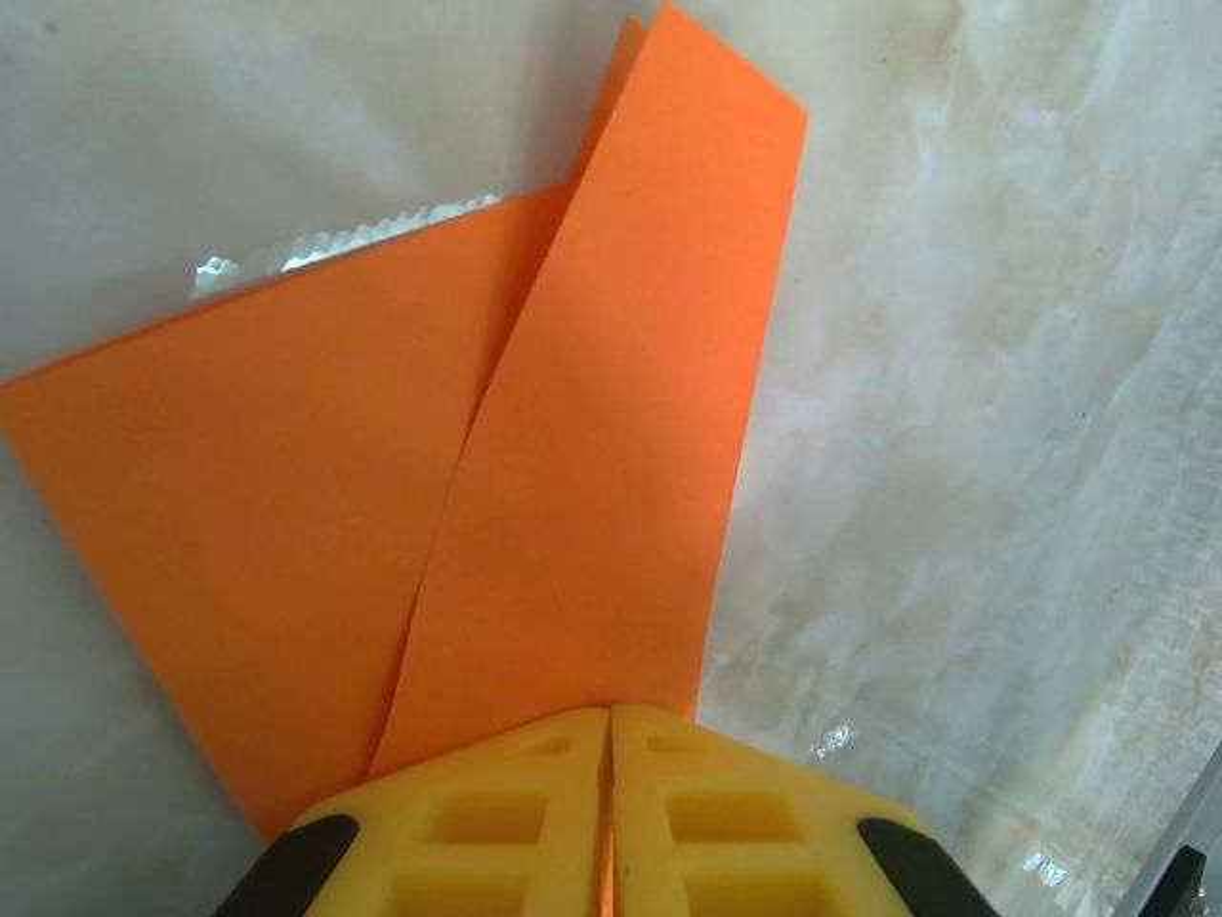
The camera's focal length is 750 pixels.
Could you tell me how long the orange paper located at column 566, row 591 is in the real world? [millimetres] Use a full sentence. Measured end to end, the orange paper located at column 566, row 591 is approximately 72 millimetres.
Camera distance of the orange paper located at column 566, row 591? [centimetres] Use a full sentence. The range from the camera to the orange paper located at column 566, row 591 is 8.0 centimetres.
